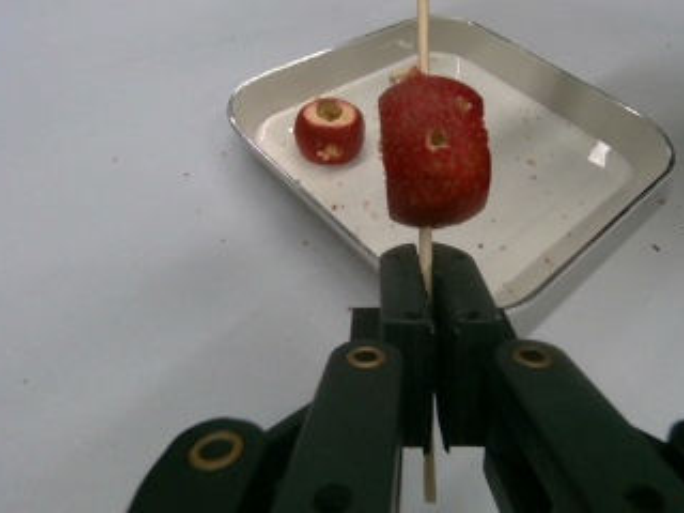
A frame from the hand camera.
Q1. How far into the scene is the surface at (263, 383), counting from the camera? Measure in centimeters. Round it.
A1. Roughly 14cm.

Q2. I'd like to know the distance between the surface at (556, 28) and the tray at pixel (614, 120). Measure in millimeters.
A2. My estimate is 115mm.

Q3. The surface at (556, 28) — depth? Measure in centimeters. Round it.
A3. Its depth is about 29cm.

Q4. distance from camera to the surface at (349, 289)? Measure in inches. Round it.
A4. Estimated at 6in.

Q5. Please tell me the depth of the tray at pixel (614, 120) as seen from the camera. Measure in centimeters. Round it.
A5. Approximately 21cm.

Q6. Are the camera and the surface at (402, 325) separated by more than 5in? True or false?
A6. False

